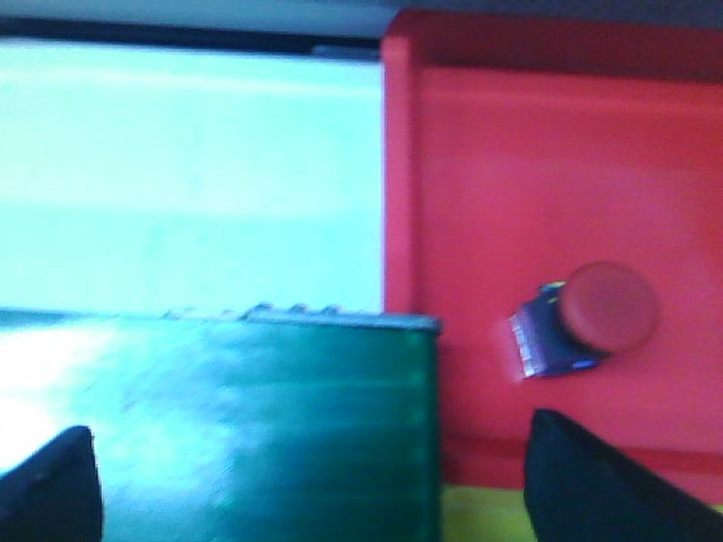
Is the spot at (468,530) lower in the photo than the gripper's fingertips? yes
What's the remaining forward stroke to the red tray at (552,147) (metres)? 0.268 m
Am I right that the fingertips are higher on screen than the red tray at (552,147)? no
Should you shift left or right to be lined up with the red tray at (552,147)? right
